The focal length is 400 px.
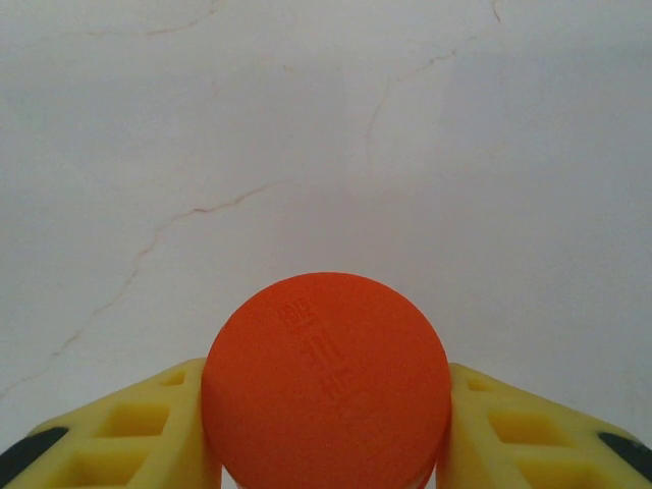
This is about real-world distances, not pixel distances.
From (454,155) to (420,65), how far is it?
0.257 feet

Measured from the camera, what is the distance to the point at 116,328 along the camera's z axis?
0.703 feet

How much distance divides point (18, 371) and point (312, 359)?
20.8cm

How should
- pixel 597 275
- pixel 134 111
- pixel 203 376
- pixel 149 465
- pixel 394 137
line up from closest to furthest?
1. pixel 149 465
2. pixel 203 376
3. pixel 597 275
4. pixel 394 137
5. pixel 134 111

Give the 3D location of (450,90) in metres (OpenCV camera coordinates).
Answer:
(0.085, -0.103, 0.266)

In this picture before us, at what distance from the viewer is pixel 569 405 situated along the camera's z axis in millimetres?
183

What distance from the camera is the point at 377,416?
0.073 meters

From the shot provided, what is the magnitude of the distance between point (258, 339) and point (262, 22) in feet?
0.970

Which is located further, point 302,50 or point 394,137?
point 302,50

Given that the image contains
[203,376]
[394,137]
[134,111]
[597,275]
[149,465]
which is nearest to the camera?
[149,465]

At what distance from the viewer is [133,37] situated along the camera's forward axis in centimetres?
31.2

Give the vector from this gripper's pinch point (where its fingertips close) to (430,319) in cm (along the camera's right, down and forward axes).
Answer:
(5.3, 0.5, 11.0)

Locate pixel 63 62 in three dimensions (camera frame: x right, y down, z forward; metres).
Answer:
(-0.201, -0.141, 0.306)

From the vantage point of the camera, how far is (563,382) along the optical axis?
7.37 inches

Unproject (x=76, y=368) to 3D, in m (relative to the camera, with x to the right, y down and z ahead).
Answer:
(-0.129, 0.065, 0.207)

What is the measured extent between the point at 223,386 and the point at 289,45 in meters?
0.279

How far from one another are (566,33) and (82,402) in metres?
0.381

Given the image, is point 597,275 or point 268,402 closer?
point 268,402

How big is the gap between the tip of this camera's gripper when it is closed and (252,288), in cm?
13.1

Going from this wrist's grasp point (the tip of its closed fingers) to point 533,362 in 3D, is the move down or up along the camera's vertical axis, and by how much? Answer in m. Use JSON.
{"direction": "down", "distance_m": 0.023}

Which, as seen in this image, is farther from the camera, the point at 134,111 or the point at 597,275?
the point at 134,111

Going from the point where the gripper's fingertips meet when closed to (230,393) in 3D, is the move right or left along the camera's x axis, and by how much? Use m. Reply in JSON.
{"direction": "left", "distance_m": 0.019}

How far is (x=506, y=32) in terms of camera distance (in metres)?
0.285

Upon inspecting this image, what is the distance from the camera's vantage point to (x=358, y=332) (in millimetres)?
83

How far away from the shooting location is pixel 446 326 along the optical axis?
0.202 m

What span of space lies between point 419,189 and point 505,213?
50mm

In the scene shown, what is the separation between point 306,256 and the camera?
224 mm
